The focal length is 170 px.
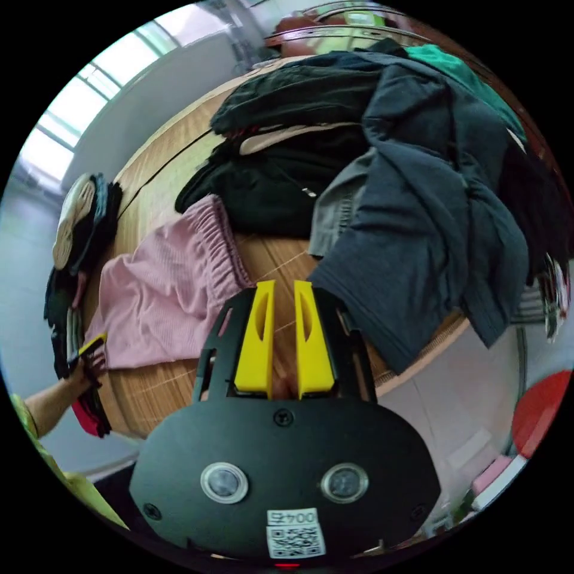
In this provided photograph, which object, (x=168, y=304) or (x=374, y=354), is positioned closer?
(x=374, y=354)

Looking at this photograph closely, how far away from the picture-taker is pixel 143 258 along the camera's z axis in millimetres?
283

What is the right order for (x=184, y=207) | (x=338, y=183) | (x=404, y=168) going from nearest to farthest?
1. (x=404, y=168)
2. (x=338, y=183)
3. (x=184, y=207)

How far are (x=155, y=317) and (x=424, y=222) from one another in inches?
18.54

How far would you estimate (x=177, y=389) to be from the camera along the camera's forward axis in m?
0.257

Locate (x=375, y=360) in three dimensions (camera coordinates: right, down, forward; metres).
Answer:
(0.115, 0.089, 0.190)

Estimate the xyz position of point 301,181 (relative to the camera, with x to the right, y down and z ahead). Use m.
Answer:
(0.023, -0.183, 0.241)

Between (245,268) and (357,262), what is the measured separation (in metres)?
0.169

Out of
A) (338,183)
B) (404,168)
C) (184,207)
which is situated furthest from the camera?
(184,207)

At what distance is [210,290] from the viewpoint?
0.227 metres

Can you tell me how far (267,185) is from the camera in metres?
0.253

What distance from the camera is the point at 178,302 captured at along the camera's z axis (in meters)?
0.258

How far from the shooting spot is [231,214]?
10.61 inches

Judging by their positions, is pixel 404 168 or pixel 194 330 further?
pixel 194 330

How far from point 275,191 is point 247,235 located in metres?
0.089

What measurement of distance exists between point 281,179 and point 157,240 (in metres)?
0.266

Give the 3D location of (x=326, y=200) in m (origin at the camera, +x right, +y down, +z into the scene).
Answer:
(0.056, -0.132, 0.216)

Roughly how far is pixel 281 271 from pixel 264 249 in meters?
0.048

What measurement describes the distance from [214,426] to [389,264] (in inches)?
8.46

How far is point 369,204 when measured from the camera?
0.181 m

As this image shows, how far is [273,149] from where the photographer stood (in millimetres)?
261

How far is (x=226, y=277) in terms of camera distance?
0.729ft
